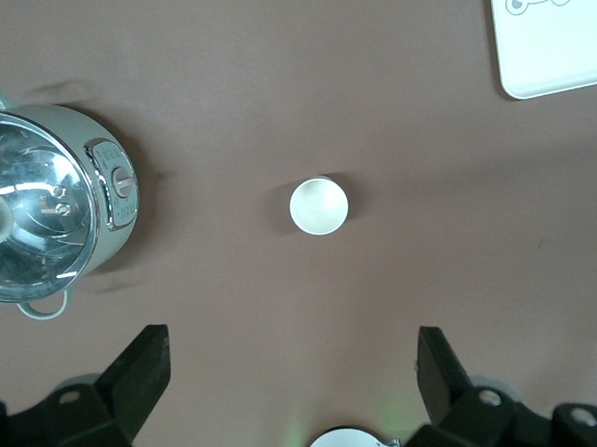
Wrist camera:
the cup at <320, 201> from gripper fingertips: 41 cm.
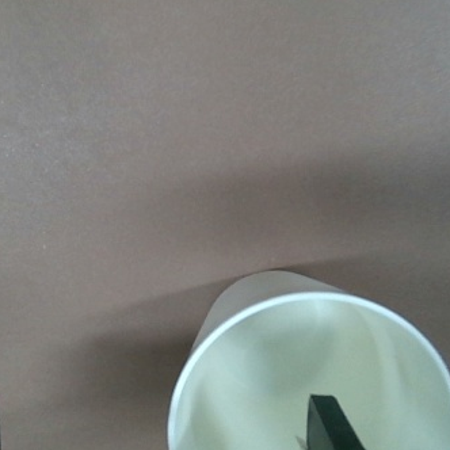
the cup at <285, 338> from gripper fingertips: 7 cm.
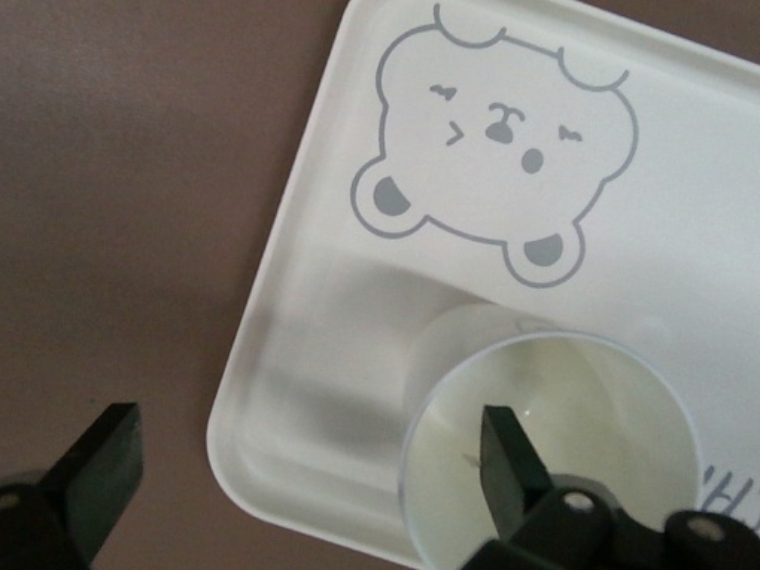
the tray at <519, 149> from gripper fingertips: 13 cm.
